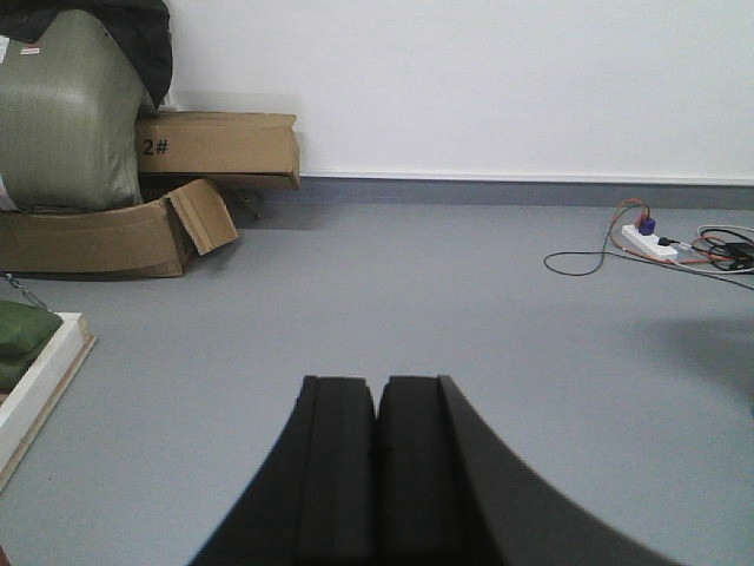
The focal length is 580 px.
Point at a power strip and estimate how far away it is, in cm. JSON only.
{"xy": [648, 244], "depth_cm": 200.8}
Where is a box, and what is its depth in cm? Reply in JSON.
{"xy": [242, 150], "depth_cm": 189.7}
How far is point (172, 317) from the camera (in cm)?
165.1
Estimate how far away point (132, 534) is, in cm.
108.1
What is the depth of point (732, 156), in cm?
219.4
